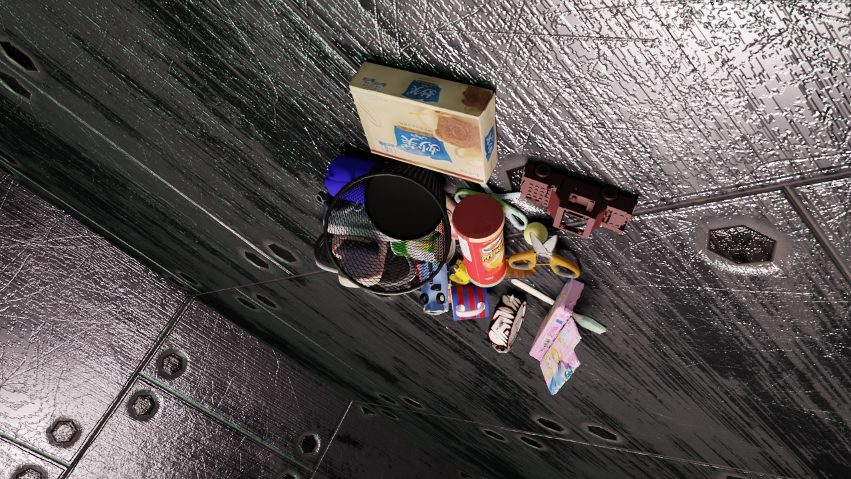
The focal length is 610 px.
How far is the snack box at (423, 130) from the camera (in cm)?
90.9
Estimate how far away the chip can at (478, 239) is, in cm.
108.6
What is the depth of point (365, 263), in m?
1.343
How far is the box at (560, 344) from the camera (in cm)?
119.9
